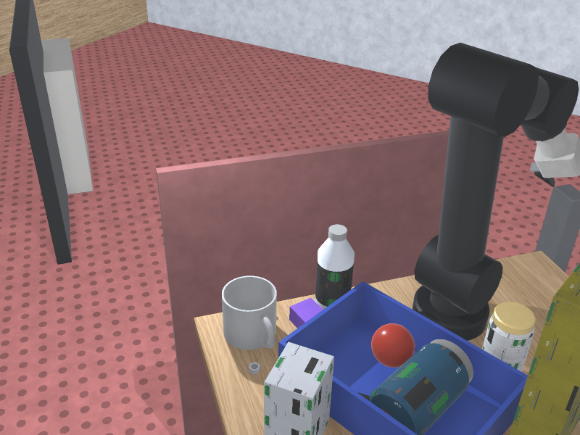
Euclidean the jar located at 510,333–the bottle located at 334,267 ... 0.3 metres
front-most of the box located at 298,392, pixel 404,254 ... The box located at 298,392
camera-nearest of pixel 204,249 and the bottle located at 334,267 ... The bottle located at 334,267
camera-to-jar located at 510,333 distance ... 0.9 metres
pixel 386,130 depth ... 3.4 metres
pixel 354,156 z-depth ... 1.4 metres
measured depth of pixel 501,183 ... 3.0 metres
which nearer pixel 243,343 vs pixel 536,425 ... Pixel 536,425
